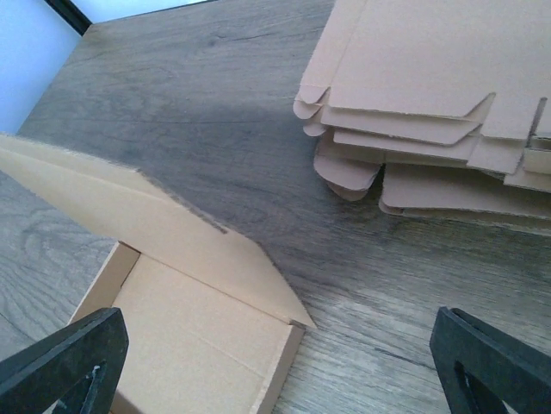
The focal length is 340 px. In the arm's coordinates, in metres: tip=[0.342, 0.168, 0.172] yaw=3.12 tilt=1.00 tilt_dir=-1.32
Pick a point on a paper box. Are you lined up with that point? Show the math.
Paper box: pixel (215, 319)
Where the gripper would land, going straight down: (372, 366)
Gap right in the picture ≈ -0.125 m
Gap up in the picture ≈ 0.039 m
Picture right, in the arm's axes = (cos(yaw), sin(yaw)) = (cos(3.12), sin(3.12)) = (-1.000, 0.022)
Picture up, in the arm's axes = (-sin(yaw), cos(yaw)) = (-0.022, -1.000)
Move = gap right × picture right + gap up × picture up = -0.125 × (-1.000, 0.022) + 0.039 × (-0.022, -1.000) = (0.124, -0.042) m
Target = tip + move = (0.342, 0.168) + (0.124, -0.042) = (0.466, 0.126) m
Length of the move = √(0.124² + (-0.042)²) = 0.131 m
Lined up (within 0.02 m)? 0.131 ≥ 0.02, so no
